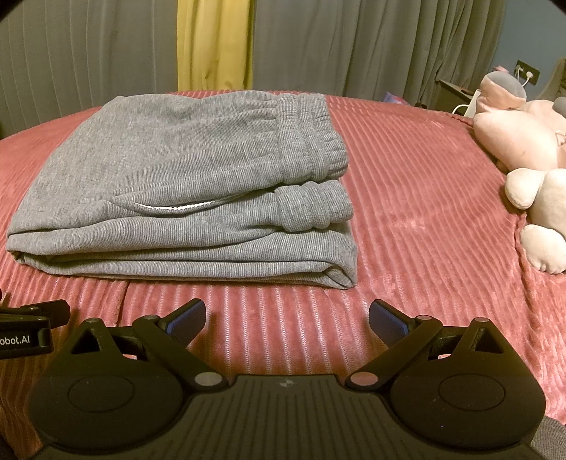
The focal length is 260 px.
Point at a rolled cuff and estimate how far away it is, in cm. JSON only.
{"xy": [311, 209], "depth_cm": 17.1}
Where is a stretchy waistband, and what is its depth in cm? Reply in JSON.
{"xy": [307, 141], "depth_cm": 18.4}
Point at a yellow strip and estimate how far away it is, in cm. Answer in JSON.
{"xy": [214, 42], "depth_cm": 82.4}
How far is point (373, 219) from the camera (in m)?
0.247
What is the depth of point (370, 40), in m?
0.908
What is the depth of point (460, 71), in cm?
103.0
